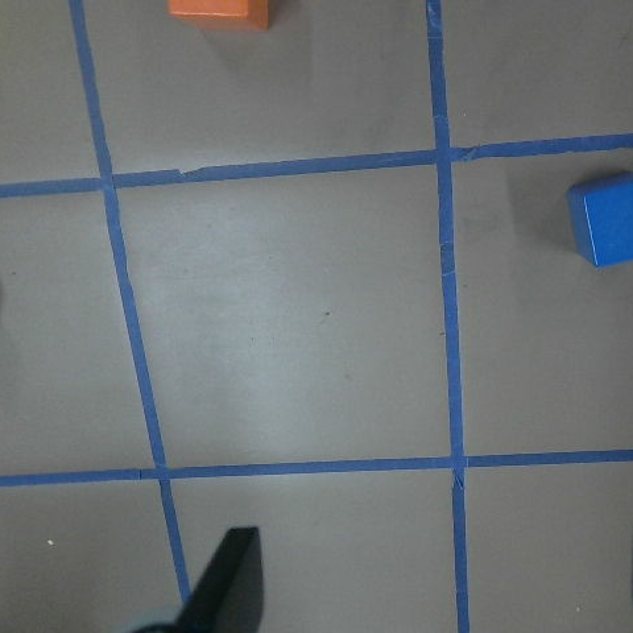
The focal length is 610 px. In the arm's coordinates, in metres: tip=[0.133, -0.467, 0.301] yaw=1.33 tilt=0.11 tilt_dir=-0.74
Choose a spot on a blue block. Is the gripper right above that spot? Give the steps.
Blue block: pixel (620, 214)
Spot straight below the gripper: (438, 312)
Gap right in the picture ≈ 0.115 m
Gap up in the picture ≈ 0.073 m
Picture right, in the arm's axes = (cos(yaw), sin(yaw)) = (cos(1.33), sin(1.33)) = (0.238, 0.971)
Picture up, in the arm's axes = (-sin(yaw), cos(yaw)) = (-0.971, 0.238)
Move = gap right · picture right + gap up · picture up = 0.115 · (0.238, 0.971) + 0.073 · (-0.971, 0.238) = (-0.044, 0.129) m
New position = tip + move = (0.133, -0.467) + (-0.044, 0.129) = (0.089, -0.338) m
Distance to move = √((-0.044)² + 0.129²) = 0.136 m
Lined up (within 0.02 m)? 0.136 ≥ 0.02, so no
